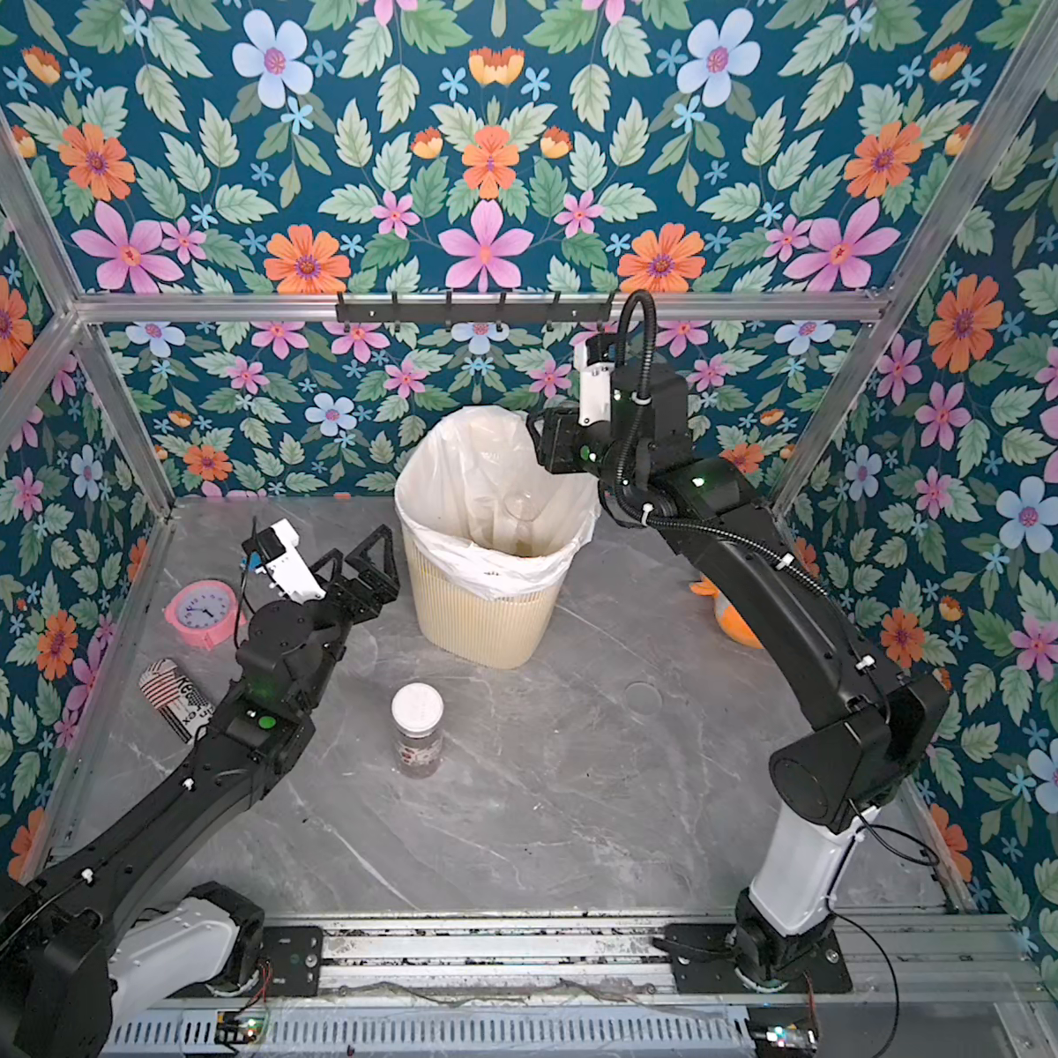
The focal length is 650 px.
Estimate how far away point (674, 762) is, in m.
0.910
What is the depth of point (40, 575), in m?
0.927
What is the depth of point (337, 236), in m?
0.880
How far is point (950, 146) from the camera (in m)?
0.800
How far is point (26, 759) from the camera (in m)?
0.883
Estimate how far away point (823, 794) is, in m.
0.492
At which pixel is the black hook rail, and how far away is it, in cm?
(396, 310), 94.5 cm
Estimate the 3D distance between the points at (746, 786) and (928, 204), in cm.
81.3
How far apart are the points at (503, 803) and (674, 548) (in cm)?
46.9
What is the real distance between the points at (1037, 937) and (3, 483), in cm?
137.0
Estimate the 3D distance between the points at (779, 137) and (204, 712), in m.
1.059
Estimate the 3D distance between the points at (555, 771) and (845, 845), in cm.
40.1
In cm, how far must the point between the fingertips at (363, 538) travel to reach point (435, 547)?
8.7
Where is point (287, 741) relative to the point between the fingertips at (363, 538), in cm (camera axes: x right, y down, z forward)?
-5.1, 19.2, -16.0
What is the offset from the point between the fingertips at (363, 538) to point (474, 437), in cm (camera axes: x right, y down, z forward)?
13.9, -15.1, 18.2
